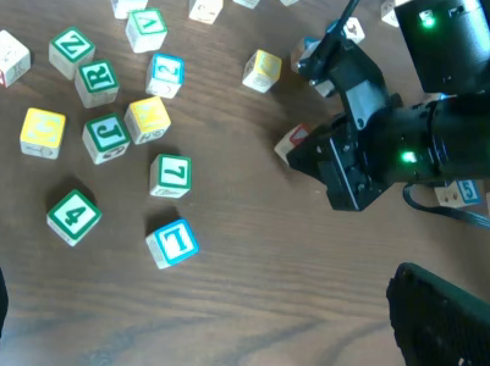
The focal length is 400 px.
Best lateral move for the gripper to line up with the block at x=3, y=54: left.
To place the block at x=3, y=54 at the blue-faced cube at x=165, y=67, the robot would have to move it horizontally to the right in the image.
